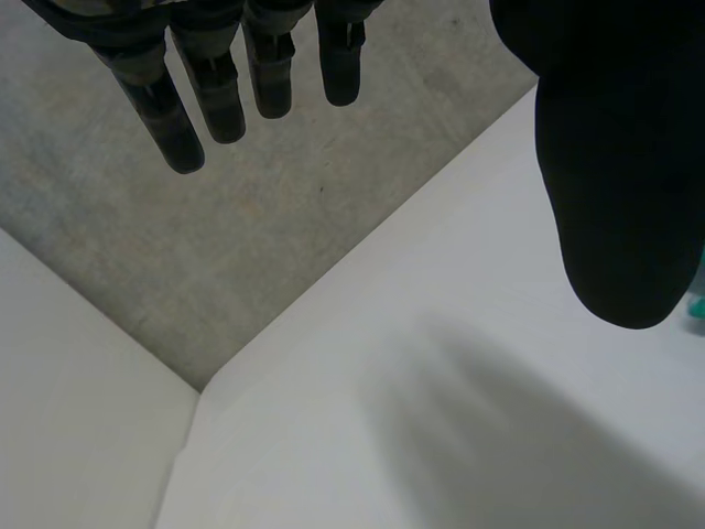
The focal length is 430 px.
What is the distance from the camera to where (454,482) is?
21.8cm

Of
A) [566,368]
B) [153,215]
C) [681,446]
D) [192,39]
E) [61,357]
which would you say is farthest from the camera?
[153,215]

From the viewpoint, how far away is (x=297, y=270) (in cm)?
67.2

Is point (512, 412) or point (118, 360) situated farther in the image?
point (118, 360)

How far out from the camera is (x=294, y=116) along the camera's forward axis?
2.023ft

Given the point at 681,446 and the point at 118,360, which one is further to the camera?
the point at 118,360

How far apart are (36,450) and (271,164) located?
1.408 ft

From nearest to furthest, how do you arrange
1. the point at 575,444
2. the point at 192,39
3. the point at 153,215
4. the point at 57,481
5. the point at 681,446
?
the point at 192,39 < the point at 681,446 < the point at 575,444 < the point at 57,481 < the point at 153,215

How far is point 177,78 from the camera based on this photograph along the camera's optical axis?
0.574 metres

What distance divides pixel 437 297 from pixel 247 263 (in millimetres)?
367

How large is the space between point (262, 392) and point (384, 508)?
272mm

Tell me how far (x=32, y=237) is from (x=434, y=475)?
62.4 cm

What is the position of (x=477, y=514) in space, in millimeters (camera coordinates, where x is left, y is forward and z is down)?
(-57, 196, 113)

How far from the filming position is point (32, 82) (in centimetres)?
54.7

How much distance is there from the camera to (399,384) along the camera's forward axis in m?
0.315

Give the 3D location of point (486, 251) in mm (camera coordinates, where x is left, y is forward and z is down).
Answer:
(-115, 375, -14)

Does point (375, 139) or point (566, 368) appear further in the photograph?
point (375, 139)

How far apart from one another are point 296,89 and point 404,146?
0.178 m

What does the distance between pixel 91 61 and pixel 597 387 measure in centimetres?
65.8

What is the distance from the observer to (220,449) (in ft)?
1.450

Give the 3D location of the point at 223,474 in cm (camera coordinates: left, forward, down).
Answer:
(12.0, 39.4, 18.9)

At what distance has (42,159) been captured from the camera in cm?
57.0

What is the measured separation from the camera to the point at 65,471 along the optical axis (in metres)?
0.382
